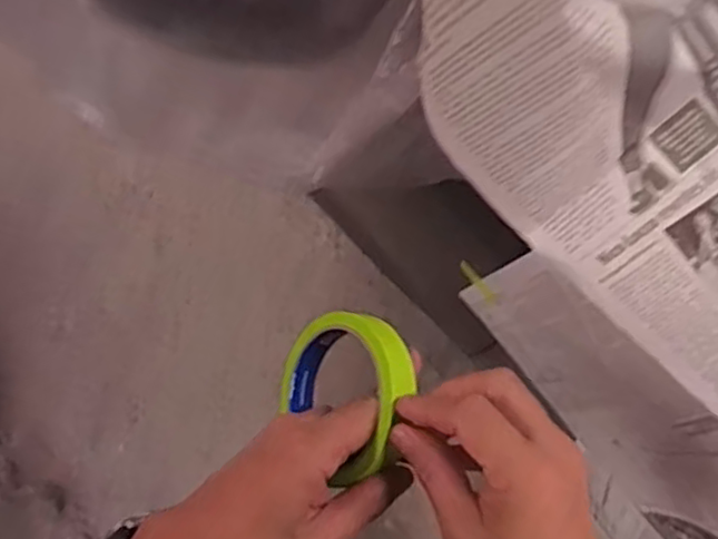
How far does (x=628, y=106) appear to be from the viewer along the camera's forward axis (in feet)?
1.330

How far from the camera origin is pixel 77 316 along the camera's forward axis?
4.969 ft

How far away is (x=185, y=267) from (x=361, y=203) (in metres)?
0.535

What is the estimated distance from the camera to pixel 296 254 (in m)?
1.578

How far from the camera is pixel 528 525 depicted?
310 millimetres

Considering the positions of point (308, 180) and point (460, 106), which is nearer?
point (460, 106)

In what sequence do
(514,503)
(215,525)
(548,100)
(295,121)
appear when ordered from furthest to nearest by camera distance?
(295,121), (548,100), (215,525), (514,503)

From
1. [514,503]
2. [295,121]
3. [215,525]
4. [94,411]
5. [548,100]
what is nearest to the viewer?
[514,503]

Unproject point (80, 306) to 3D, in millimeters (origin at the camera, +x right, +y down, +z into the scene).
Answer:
(-560, 77, 1524)

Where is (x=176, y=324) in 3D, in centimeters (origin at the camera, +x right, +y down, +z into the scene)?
(-37.1, 11.4, 153.3)

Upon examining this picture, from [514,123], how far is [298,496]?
0.229 metres

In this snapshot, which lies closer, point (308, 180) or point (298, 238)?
point (308, 180)

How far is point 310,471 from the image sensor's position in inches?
14.03

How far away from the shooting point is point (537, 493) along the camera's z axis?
310mm

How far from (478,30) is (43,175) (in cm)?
143.7

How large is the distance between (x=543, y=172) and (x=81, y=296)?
51.18 inches

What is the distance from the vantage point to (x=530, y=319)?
0.700 meters

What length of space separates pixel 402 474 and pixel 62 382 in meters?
1.238

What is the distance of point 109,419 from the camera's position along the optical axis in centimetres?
145.9

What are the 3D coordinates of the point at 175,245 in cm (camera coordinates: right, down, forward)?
(-38.3, -4.9, 157.4)

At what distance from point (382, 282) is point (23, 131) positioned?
84.4cm

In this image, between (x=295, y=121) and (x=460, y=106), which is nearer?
(x=460, y=106)

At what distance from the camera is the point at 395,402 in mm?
373
